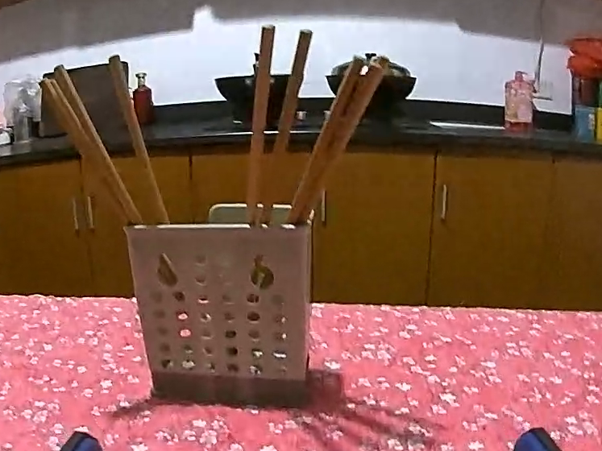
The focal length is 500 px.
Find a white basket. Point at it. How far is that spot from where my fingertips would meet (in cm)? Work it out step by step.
Where the fingertips would meet: pixel (314, 436), depth ≈ 12.9 cm
White basket: pixel (224, 295), depth ≈ 35.1 cm
Forward = object depth - fingertip depth = 35.1 - 12.9 = 22.2 cm
Right of the fingertips ≈ -6.2 cm
Down from the fingertips ≈ -3.9 cm
Distance = √(forward² + right² + down²) = √(22.2² + (-6.2)² + (-3.9)²) = 23.4 cm
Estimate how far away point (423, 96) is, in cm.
190.0
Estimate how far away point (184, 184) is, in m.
1.478
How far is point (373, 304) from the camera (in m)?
1.637
